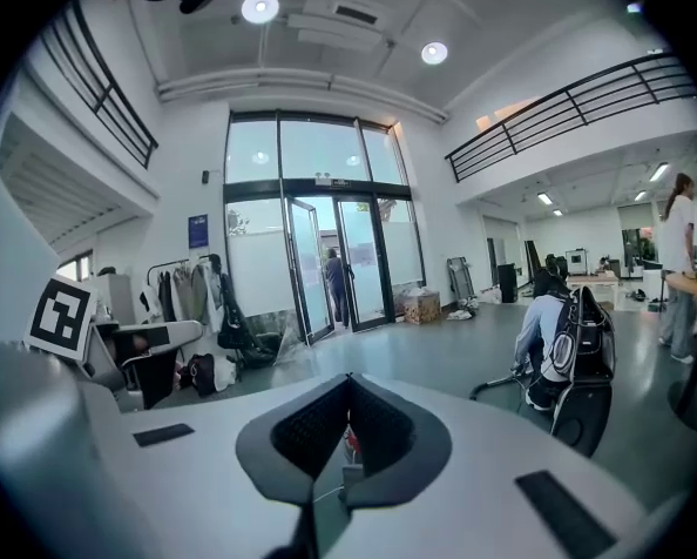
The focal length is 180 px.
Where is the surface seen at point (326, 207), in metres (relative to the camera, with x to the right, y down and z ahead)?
(-0.383, -1.277, 3.008)

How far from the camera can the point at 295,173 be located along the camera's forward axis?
2.825 metres

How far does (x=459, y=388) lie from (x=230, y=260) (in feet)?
10.580

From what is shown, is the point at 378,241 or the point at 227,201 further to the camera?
the point at 378,241

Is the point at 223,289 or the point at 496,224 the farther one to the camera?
the point at 496,224

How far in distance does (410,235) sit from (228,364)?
12.625ft

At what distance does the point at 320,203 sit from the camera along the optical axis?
9.746ft

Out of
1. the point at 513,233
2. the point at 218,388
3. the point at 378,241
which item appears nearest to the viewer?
the point at 218,388

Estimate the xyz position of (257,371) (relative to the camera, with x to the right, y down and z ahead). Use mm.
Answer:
(-1177, 1178, 1975)

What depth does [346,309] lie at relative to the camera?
3.067 m

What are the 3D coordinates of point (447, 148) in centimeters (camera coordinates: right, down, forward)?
(258.9, -348.5, 373.0)

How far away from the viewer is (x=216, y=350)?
5.931 feet

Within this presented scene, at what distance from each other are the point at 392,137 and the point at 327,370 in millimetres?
5019

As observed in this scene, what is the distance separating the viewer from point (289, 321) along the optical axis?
2746mm

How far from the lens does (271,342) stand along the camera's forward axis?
2.550 meters

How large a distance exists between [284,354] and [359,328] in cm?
139.0

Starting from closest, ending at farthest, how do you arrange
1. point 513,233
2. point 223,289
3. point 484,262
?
point 223,289 < point 484,262 < point 513,233

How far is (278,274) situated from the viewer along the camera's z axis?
2.688 metres

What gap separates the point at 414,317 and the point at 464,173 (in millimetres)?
3720

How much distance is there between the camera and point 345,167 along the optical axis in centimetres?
318.2

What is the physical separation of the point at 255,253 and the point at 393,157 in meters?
3.669

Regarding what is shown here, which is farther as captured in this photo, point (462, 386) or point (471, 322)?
point (471, 322)

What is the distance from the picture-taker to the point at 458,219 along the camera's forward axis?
376.2 centimetres
